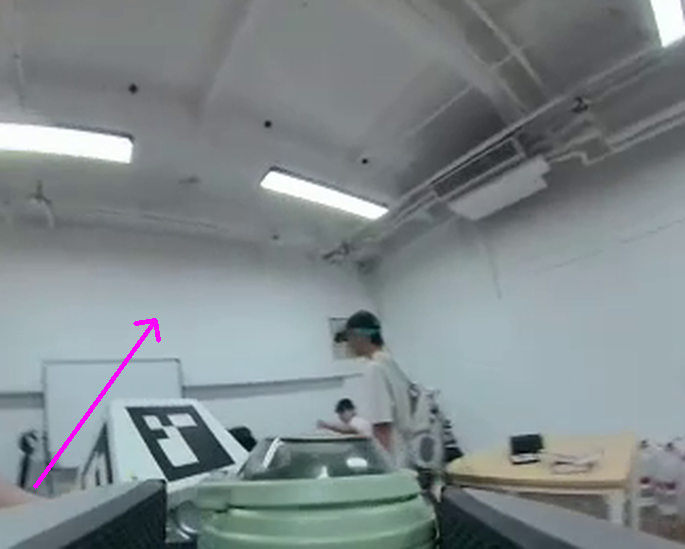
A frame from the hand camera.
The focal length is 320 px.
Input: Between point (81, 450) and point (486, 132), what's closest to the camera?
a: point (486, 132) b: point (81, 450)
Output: b: point (81, 450)
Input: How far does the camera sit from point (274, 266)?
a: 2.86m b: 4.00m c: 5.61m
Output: b: 4.00m
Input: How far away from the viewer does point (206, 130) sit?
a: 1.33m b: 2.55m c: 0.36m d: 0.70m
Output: b: 2.55m
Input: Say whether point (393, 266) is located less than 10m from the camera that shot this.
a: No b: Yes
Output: b: Yes
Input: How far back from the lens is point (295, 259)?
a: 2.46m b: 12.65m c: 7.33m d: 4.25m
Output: d: 4.25m
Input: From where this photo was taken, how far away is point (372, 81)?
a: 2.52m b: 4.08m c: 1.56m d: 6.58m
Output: a: 2.52m
